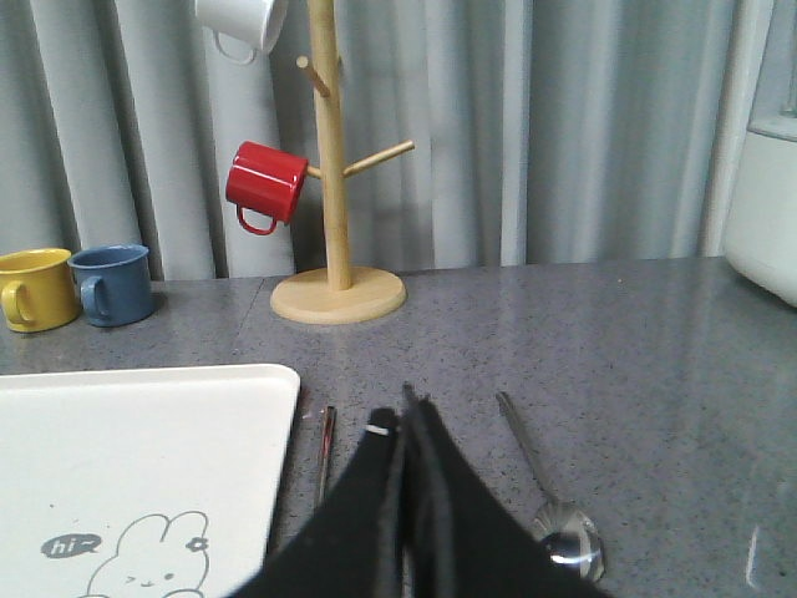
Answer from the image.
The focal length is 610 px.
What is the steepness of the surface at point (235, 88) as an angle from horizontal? about 89°
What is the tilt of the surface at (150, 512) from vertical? about 90°
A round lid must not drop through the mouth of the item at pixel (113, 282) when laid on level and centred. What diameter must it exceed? about 0.06 metres
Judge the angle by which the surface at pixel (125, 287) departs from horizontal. about 87°
